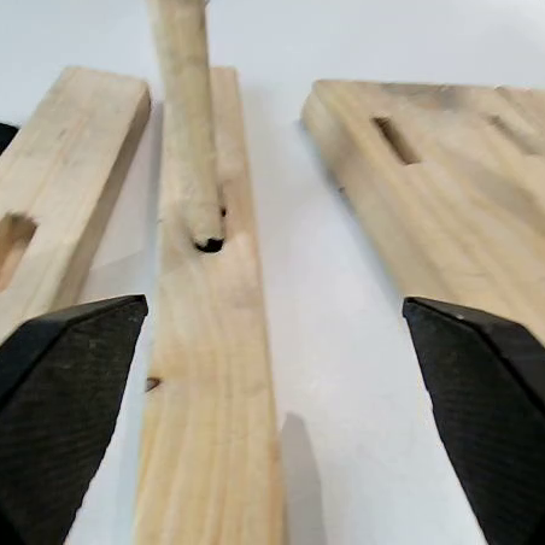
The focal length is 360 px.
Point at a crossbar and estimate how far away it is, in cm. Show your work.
Pixel: (183, 100)
Edges: (164, 110), (212, 105)
Apparent size = √((212 - 164)² + (110 - 105)²) = 48 px
Physical size ≈ 1.2 cm
Depth = focal length × physical size / apparent size = 360 × 1.2 / 48 = 9.0 cm
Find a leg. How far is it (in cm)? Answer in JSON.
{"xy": [209, 365], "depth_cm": 10.8}
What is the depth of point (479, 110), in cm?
21.9
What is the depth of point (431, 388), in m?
0.09
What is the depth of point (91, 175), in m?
0.14
